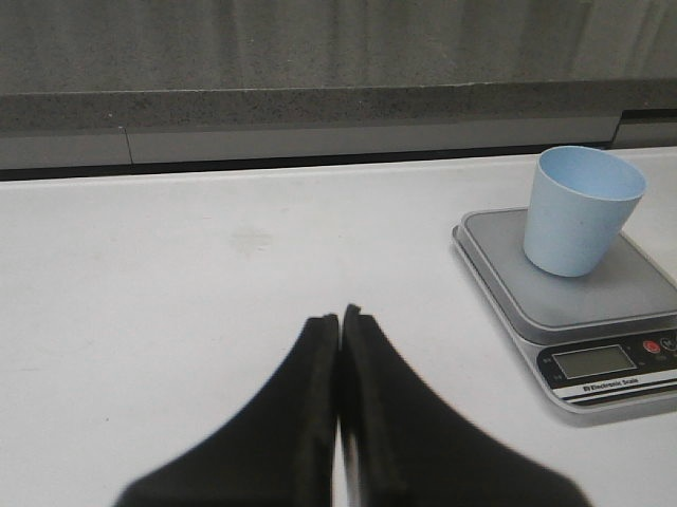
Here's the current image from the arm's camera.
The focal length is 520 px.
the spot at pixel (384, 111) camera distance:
57.4 cm
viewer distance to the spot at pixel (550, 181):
37.2 cm
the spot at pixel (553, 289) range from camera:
40.2 cm
